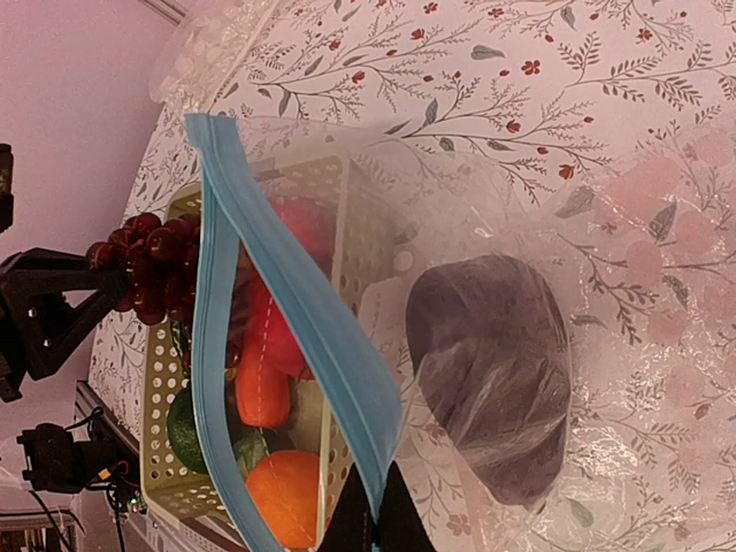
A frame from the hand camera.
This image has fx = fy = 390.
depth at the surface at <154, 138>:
57.6 cm
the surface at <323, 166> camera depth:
26.1 cm
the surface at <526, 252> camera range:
24.8 cm
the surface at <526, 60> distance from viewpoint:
27.4 cm
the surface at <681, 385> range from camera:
17.9 cm
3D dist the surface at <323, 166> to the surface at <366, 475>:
21.9 cm
